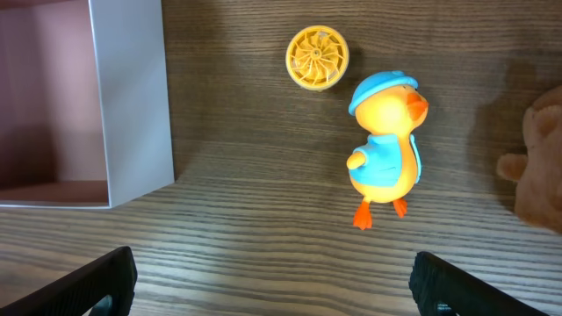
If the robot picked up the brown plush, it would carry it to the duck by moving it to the left in the frame.
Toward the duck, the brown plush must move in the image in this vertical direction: up.
